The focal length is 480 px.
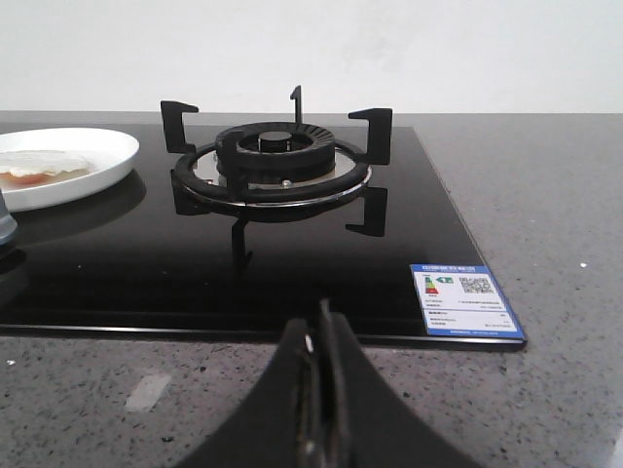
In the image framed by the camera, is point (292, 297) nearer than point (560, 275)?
Yes

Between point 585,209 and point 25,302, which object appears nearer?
point 25,302

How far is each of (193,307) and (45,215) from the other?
0.174 meters

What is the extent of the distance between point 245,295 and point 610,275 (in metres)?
0.221

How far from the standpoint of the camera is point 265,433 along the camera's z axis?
69 millimetres

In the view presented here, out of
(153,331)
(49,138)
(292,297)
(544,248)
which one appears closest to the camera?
(153,331)

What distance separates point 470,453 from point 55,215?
1.040 feet

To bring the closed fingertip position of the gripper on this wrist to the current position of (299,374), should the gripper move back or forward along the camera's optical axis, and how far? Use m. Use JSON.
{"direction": "back", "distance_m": 0.031}

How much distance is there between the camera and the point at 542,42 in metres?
0.639

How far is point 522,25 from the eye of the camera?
0.631m

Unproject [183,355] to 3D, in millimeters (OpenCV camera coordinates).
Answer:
(-60, 63, 230)

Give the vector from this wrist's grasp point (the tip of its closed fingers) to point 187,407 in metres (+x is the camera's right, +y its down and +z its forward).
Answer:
(-0.054, 0.045, 0.085)

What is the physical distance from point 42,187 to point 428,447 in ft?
1.163

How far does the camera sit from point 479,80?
665mm

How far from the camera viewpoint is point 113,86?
0.698m

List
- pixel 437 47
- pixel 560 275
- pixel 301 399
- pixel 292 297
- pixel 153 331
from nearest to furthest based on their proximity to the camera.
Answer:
pixel 301 399 < pixel 153 331 < pixel 292 297 < pixel 560 275 < pixel 437 47

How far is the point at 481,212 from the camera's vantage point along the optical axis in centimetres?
37.6

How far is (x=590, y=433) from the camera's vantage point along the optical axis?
0.623ft

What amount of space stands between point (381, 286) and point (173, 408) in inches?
4.99

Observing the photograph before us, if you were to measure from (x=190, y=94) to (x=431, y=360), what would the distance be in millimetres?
582

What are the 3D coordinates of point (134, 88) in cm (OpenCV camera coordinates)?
(-25.1, -19.4, 69.8)

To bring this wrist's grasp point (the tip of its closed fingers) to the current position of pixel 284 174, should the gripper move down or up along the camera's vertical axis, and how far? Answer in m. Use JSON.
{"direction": "up", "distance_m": 0.072}

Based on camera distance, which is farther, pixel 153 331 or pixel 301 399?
pixel 153 331

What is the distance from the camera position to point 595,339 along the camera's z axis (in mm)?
240

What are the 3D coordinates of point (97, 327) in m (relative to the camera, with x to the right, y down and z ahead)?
(-0.106, 0.053, 0.243)

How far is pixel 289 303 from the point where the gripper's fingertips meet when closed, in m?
0.143

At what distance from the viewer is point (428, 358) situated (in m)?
0.226
